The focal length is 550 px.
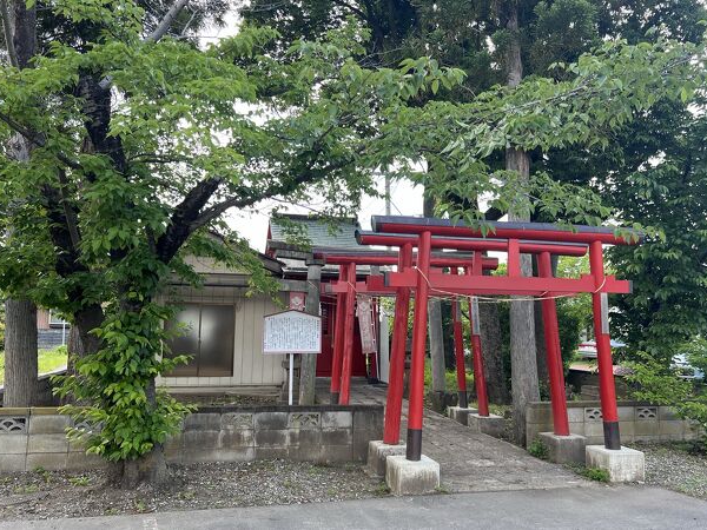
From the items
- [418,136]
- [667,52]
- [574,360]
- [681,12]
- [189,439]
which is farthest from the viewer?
[574,360]

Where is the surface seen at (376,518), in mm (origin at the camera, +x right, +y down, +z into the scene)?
(221, 2439, 5285)

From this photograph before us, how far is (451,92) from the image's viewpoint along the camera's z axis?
372 inches

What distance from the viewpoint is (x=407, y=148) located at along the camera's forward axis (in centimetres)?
529

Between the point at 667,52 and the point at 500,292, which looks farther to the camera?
the point at 500,292

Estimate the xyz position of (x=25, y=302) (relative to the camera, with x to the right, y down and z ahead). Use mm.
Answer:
(-4502, 510, 7541)

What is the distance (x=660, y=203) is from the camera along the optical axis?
32.1 ft

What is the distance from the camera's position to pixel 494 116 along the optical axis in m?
5.15

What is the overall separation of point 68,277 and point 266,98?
3.01 meters

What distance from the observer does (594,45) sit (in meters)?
8.99

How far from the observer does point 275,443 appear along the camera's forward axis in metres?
7.03

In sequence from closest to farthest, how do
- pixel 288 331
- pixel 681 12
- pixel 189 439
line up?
pixel 189 439, pixel 288 331, pixel 681 12

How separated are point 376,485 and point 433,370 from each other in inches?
222

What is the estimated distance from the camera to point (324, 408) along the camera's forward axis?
23.7 feet

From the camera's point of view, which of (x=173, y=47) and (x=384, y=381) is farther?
(x=384, y=381)

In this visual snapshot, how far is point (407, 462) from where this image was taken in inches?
245

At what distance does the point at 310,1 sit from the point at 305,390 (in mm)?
6851

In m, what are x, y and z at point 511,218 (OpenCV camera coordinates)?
(2.63, -0.77, 9.15)

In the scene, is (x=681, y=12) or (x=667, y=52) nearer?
(x=667, y=52)

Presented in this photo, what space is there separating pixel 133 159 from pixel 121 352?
6.76 feet

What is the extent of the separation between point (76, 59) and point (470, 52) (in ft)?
22.4

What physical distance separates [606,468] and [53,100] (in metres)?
7.63

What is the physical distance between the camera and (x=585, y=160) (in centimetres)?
988
